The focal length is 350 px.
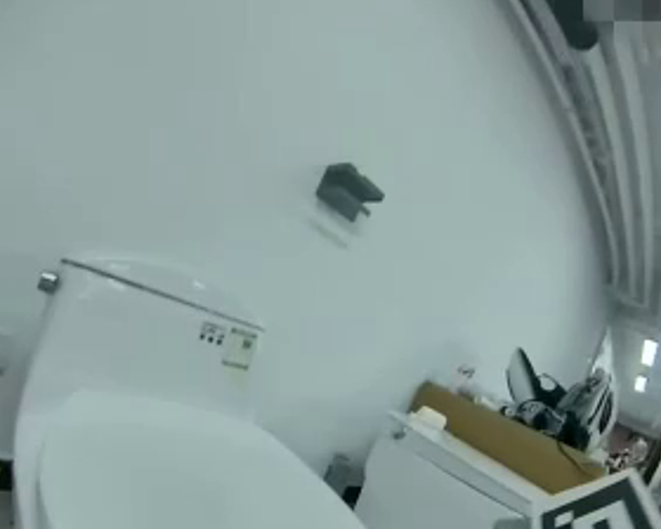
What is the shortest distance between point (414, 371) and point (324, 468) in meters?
0.578

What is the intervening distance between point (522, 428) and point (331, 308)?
32.83 inches

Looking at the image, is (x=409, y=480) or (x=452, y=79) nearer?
(x=409, y=480)

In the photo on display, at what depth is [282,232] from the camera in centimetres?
102.3

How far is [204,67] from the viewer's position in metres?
0.851

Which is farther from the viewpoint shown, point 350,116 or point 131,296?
point 350,116

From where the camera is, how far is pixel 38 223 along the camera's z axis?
2.102 ft

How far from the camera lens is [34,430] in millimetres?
333

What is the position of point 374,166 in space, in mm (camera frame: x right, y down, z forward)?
(141, -322, 1221)

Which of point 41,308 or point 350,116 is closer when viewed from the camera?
point 41,308

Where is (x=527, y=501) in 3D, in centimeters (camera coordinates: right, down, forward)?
(53.6, 57.1, 72.8)

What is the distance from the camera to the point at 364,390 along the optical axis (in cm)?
130.7

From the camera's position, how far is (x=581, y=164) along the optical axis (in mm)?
2410

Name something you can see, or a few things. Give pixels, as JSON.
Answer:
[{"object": "smooth white oval toilet lid", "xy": [164, 494]}]

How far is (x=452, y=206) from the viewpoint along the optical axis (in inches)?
59.80

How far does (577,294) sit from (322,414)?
282.8 cm

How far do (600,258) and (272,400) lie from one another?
3.708m

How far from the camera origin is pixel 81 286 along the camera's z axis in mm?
454
